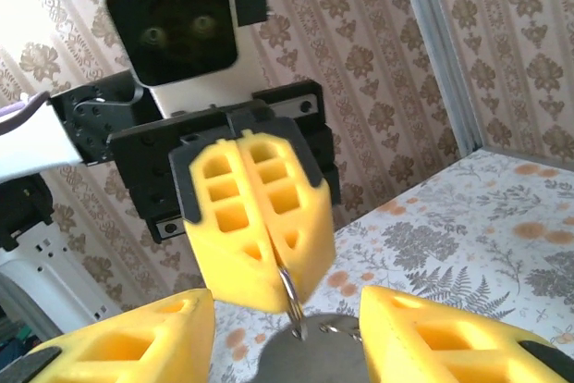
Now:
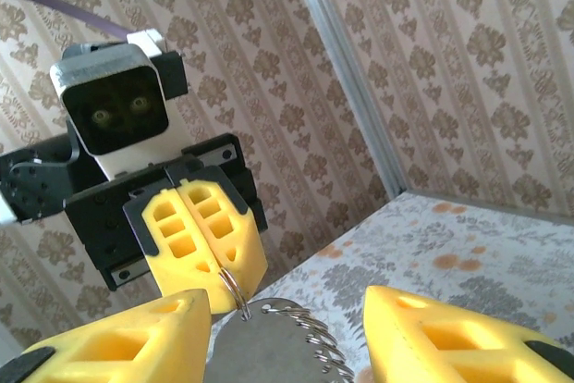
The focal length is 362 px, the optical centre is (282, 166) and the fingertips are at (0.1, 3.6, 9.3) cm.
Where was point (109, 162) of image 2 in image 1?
[165, 96]
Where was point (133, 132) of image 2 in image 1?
[196, 63]
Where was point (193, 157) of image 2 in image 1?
[264, 104]
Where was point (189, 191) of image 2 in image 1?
[252, 145]
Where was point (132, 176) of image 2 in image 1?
[188, 117]
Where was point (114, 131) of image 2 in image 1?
[174, 60]
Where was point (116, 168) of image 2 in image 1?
[172, 106]
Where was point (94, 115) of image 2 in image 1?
[147, 32]
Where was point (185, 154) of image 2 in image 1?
[255, 100]
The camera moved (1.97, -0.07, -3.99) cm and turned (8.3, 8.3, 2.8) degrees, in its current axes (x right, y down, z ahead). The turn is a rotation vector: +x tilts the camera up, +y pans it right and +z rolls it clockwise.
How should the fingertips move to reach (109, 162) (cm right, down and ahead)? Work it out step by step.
In image 1: (165, 96)
Lens distortion: small
Corrected for the turn = (165, 96) rotated by (-8.3, -8.3, -2.8) degrees = (104, 154)
Parallax in y = 154 - 162 = -8 px, too small to triangulate
Depth by eye ~ 19.9 cm
Right of the camera = (x - centre x) * depth / focal length = (109 - 282) * 19.9 / 362 = -9.5 cm
Down from the camera = (y - centre y) * depth / focal length = (162 - 166) * 19.9 / 362 = -0.2 cm
From the fingertips = (right, down, depth) - fingertips = (-9.5, -0.2, 19.9) - (0.1, 3.6, 9.3) = (-9.6, -3.8, 10.6) cm
Between the fingers? no
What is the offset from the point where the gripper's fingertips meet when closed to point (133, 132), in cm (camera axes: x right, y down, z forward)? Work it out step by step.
In image 1: (196, 63)
Lens distortion: small
Corrected for the turn = (196, 63) rotated by (-8.3, -8.3, -2.8) degrees = (138, 120)
Parallax in y = 120 - 132 = -12 px
Pixels from centre = 120 - 166 = -46 px
Depth = (focal length * move down - pixels from centre * move ahead) / parallax = (362 * (-0.07) - (-46) * (-3.99)) / (-12) = (-25.34 - 183.54) / (-12) = -208.88 / (-12) = 17.4 cm
Right of the camera = (x - centre x) * depth / focal length = (133 - 282) * 17.4 / 362 = -7.2 cm
Down from the camera = (y - centre y) * depth / focal length = (132 - 166) * 17.4 / 362 = -1.6 cm
From the fingertips = (right, down, depth) - fingertips = (-7.2, -1.6, 17.4) - (0.1, 3.6, 9.3) = (-7.3, -5.2, 8.1) cm
Between the fingers? no
